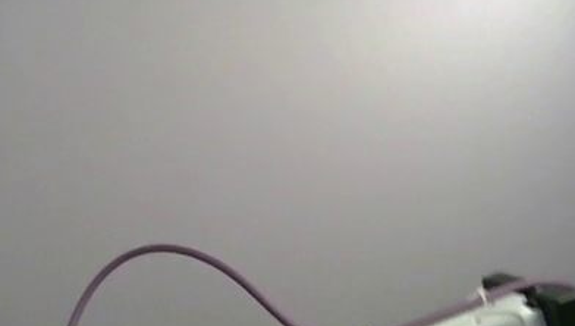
Using depth, how far is the spot at pixel (100, 30) from the spot at pixel (471, 59)? (Unit: cm) Leave out the unit.

45.3

Give me the range from the camera to the spot at pixel (100, 30). (Unit: cm) Leave out the unit.

79.8

Say whether the spot at pixel (471, 59) is located less than 60 cm from the camera that shot this. (Y/N)

N

depth from camera for the spot at pixel (182, 265)
(Unit: cm) Leave out the unit.

78.0

I want to know how far the spot at pixel (53, 38) is from the camera. (Unit: cm) Leave out the unit.

79.7

Estimate the distance between the camera and the spot at pixel (101, 322). (Unit: cm) Leave out the unit.

77.1

What is the distance between the camera and the spot at pixel (56, 316)? (Unit: cm) Leave out the unit.

77.2

